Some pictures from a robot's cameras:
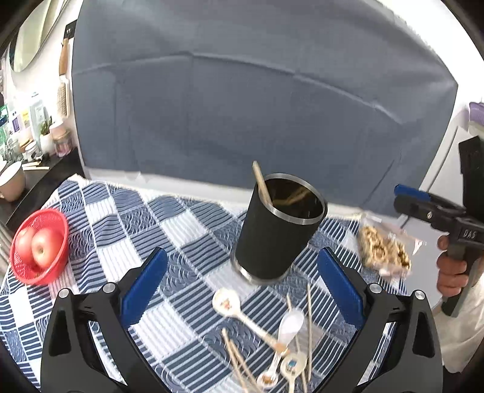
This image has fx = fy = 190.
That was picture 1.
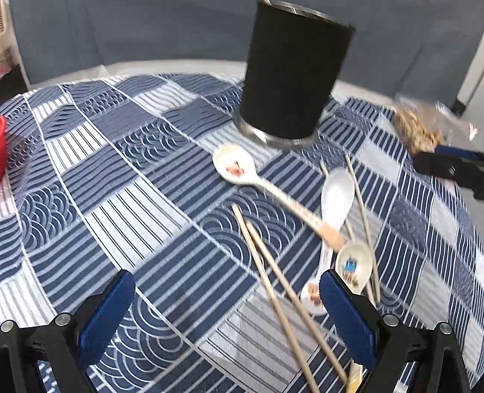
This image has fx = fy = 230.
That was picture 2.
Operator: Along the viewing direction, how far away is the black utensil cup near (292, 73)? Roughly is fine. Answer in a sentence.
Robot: Measured from the camera, the black utensil cup near (292, 73) is 20 cm away.
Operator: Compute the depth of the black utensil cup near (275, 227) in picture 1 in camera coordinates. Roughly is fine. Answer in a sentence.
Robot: The picture puts the black utensil cup near (275, 227) in picture 1 at a depth of 22 cm.
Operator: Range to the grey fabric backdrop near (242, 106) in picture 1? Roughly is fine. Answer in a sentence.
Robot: From where the picture was taken, the grey fabric backdrop near (242, 106) in picture 1 is about 35 cm away.
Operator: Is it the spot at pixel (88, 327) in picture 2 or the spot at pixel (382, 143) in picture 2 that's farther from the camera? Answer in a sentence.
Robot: Out of the spot at pixel (88, 327) in picture 2 and the spot at pixel (382, 143) in picture 2, the one further from the camera is the spot at pixel (382, 143) in picture 2.
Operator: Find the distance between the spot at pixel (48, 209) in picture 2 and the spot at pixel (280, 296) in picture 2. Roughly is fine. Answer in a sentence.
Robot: Measured point to point, the spot at pixel (48, 209) in picture 2 and the spot at pixel (280, 296) in picture 2 are 23 cm apart.
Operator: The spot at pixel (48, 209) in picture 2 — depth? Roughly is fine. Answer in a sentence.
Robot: Along the camera's viewing axis, the spot at pixel (48, 209) in picture 2 is 17 cm out.
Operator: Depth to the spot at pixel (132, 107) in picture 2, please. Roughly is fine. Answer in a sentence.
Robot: The distance from the camera to the spot at pixel (132, 107) in picture 2 is 28 cm.
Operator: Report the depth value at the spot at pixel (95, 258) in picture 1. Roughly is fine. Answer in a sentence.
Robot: The depth of the spot at pixel (95, 258) in picture 1 is 25 cm.
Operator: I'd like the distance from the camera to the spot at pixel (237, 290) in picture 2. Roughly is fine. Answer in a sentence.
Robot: The scene depth at the spot at pixel (237, 290) in picture 2 is 16 cm.
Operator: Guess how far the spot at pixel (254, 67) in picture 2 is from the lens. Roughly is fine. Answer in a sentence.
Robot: The distance from the camera to the spot at pixel (254, 67) in picture 2 is 22 cm.
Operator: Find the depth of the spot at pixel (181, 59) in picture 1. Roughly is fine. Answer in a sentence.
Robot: The spot at pixel (181, 59) in picture 1 appears at a camera distance of 28 cm.
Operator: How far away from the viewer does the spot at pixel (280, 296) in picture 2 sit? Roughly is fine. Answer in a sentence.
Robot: From where the picture was taken, the spot at pixel (280, 296) in picture 2 is about 17 cm away.
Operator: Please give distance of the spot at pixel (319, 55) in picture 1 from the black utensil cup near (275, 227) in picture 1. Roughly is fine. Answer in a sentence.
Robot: The spot at pixel (319, 55) in picture 1 and the black utensil cup near (275, 227) in picture 1 sit about 34 cm from each other.
